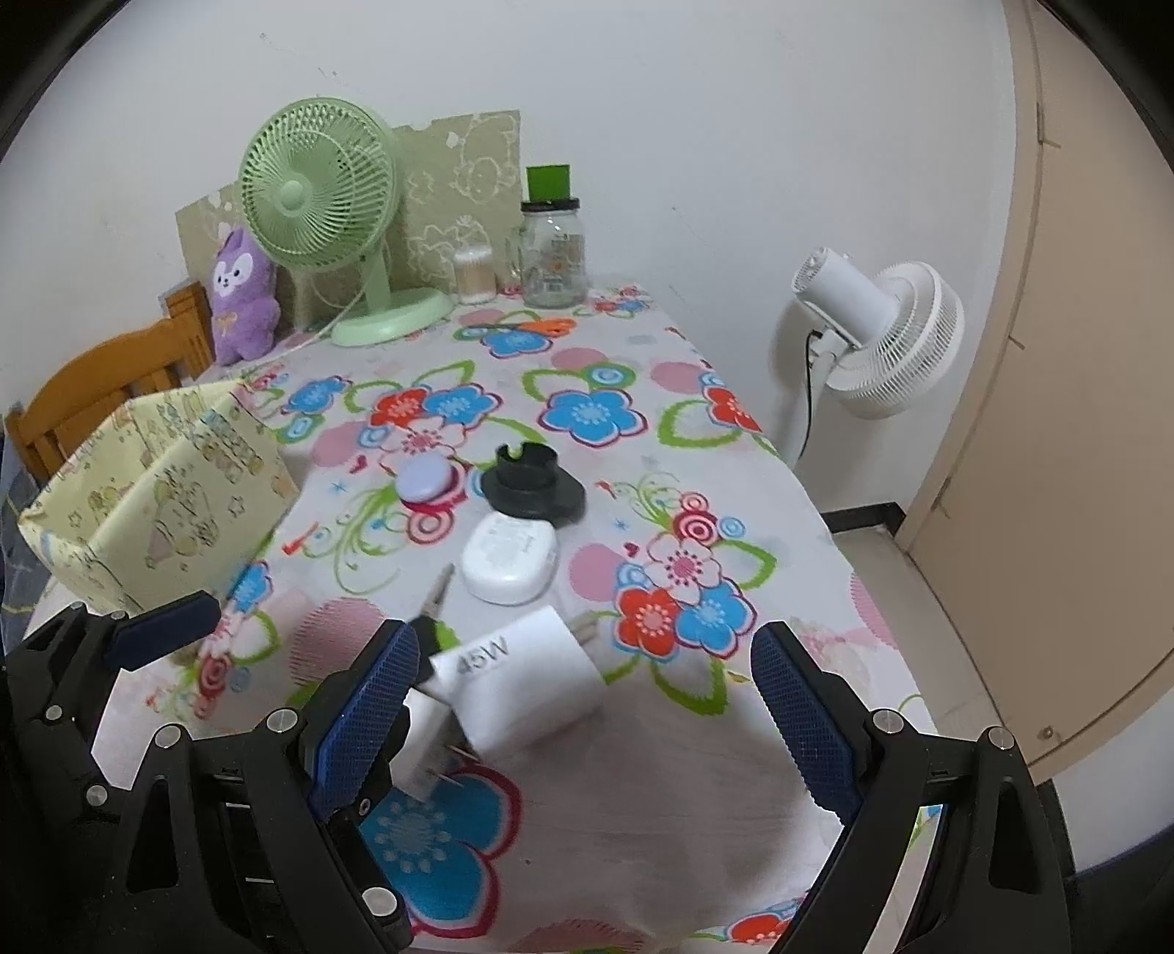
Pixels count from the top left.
- Which sits closer to the camera, the black round holder at <531, 489> or the white rounded case at <509, 558>, in this frame?
- the white rounded case
- If you measured from the camera, would the white floor fan at <880, 338> or the lilac disc at <425, 478> be closer?
- the lilac disc
- Not the length, the width: how wide is the white rounded case at <509, 558>?
- 1.8 in
